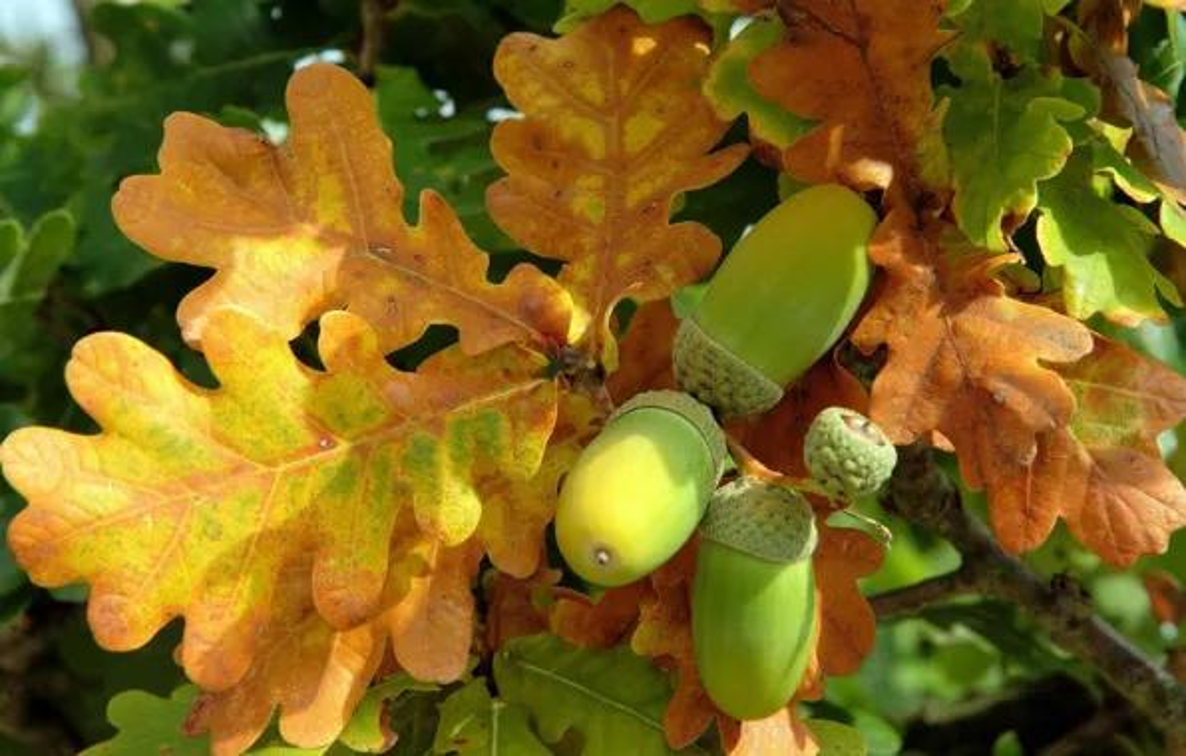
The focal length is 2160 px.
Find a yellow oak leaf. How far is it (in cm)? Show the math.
Pixel: (323, 231)
Endpoints: (128, 180), (566, 319)
Apparent span = sqrt((566 - 128)^2 + (319 - 180)^2) = 460 px
Real span ≈ 6.5 cm
Distance from the camera = focal length * real span / apparent span = 2160 * 6.5 / 460 = 30.5 cm
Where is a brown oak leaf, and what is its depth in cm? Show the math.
Pixel: (964, 351)
Endpoints: (886, 219), (1029, 462)
Apparent span = sqrt((1029 - 886)^2 + (462 - 219)^2) = 282 px
Real span ≈ 3.9 cm
Distance from the camera = focal length * real span / apparent span = 2160 * 3.9 / 282 = 29.9 cm
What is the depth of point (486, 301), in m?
0.308
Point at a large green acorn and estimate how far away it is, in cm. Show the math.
Pixel: (755, 597)
Endpoints: (749, 719), (761, 482)
Apparent span = sqrt((761 - 749)^2 + (719 - 482)^2) = 237 px
Real span ≈ 3.2 cm
Distance from the camera = focal length * real span / apparent span = 2160 * 3.2 / 237 = 29.2 cm
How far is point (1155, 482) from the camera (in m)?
0.300
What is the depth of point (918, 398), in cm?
29.5
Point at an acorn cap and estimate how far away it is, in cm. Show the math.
Pixel: (685, 412)
Endpoints: (633, 396), (727, 444)
Apparent span = sqrt((727 - 633)^2 + (444 - 396)^2) = 106 px
Real span ≈ 1.4 cm
Distance from the camera = focal length * real span / apparent span = 2160 * 1.4 / 106 = 28.5 cm
